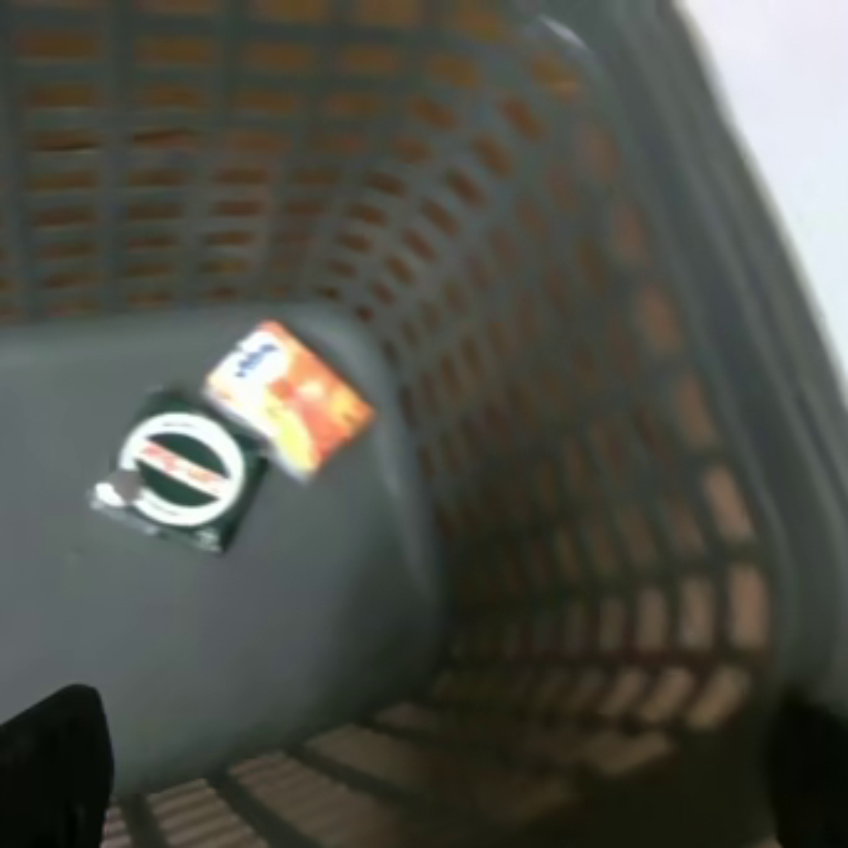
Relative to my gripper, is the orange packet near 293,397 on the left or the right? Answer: From what I can see, left.
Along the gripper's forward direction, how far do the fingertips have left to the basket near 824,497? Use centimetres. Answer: Estimated 13.7 centimetres.
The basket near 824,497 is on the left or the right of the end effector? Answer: The answer is right.
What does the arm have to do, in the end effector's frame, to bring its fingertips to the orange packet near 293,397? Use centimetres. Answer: Shift 7.5 centimetres left, 9.2 centimetres down and 32.6 centimetres forward.
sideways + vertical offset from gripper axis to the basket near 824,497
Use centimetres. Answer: In the gripper's frame, pointing the fingers straight at the basket near 824,497 calls for a shift of 11.6 centimetres right and 4.6 centimetres down.
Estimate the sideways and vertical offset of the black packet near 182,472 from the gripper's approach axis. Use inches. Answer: Aligning the claw with the black packet near 182,472 in the gripper's own frame takes 4.9 inches left and 4.5 inches down.
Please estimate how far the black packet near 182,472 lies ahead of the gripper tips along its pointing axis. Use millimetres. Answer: About 283 millimetres.
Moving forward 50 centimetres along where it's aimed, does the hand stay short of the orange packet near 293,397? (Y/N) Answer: N
